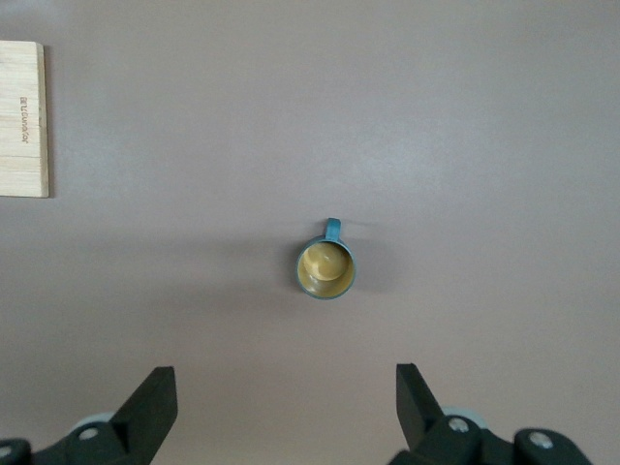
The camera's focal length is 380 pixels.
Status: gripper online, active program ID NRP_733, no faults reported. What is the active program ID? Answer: The active program ID is NRP_733.
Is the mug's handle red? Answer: No, the mug's handle is blue.
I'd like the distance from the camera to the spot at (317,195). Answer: 58.1 cm.
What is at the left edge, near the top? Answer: It is a light wooden board with writing on it.
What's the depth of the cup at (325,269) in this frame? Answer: 58.9 cm.
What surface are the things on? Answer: A plain, smooth greyish surface.
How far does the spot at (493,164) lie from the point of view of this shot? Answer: 56.0 cm.
